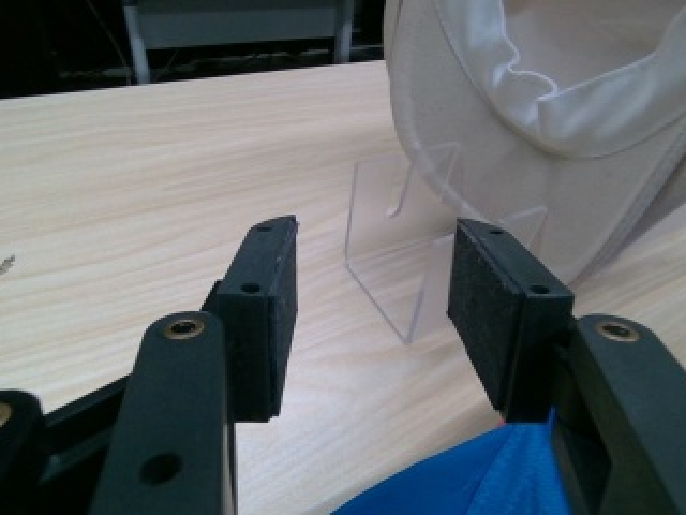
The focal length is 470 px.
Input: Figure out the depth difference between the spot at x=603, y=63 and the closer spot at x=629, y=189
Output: about 5.6cm
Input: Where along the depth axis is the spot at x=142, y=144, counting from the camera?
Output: about 35.5cm
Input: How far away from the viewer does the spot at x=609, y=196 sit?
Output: about 16.8cm
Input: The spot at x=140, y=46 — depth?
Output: about 149.8cm
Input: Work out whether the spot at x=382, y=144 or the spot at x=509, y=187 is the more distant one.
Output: the spot at x=382, y=144
